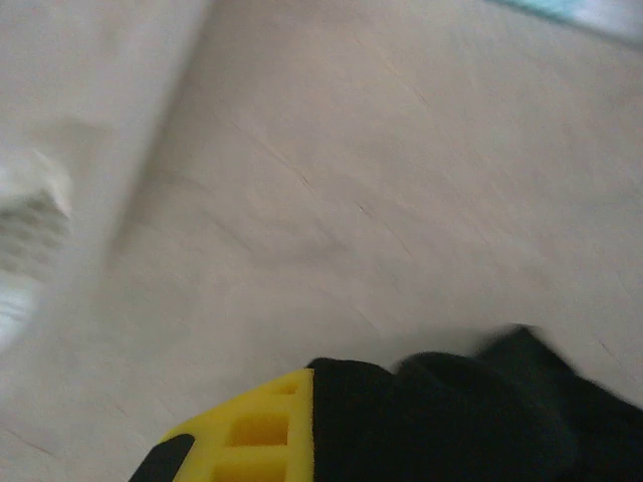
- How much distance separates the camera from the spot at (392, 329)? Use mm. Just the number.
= 248
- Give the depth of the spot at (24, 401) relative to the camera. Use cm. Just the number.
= 21.3
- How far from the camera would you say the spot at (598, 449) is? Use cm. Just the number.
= 21.9
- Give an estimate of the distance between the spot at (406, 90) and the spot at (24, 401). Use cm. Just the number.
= 31.0
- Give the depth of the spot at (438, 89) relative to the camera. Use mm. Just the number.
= 294
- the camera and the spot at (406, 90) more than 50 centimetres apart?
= nope
